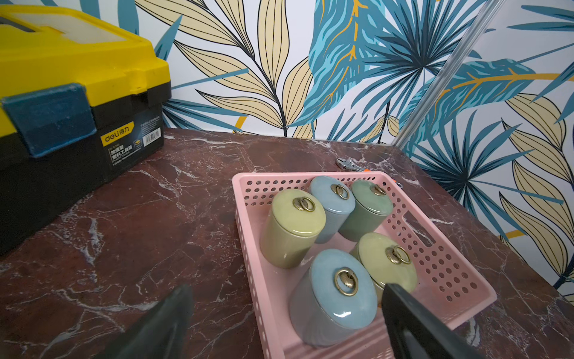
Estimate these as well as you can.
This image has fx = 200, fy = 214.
For this image, determine the depth of point (346, 242). In inches, please. Round it.
15 inches
Which has more distance from the camera: point (92, 185) or point (154, 20)?
Point (154, 20)
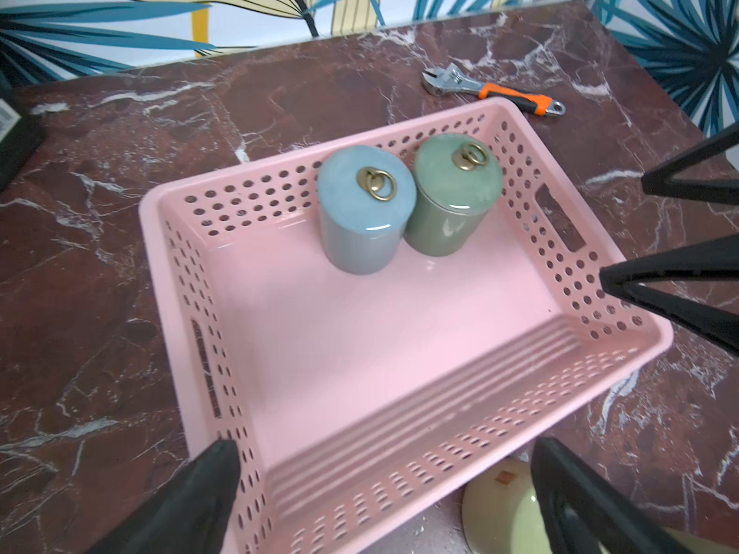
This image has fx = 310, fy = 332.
For this image, determine the depth of point (369, 63). In inches, please. Round it.
17 inches
Which has more distance from the camera: point (372, 22) or point (273, 69)?
Point (372, 22)
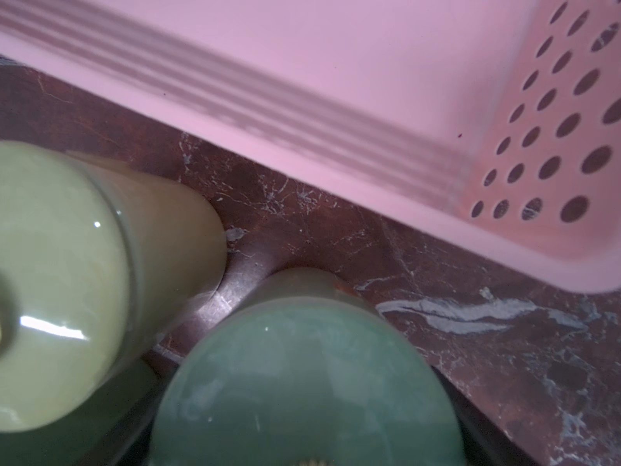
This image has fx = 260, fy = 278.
For this image, determine the depth of point (534, 35). In inches, please. Round it.
5 inches
Which has more distance from the camera: point (49, 251) or point (588, 374)?
Point (588, 374)
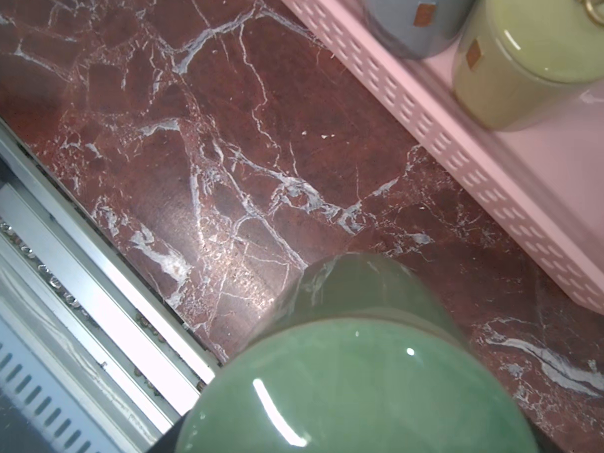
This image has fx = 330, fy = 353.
For this image, determine the depth of point (399, 44). In inches, please. Round it.
9 inches
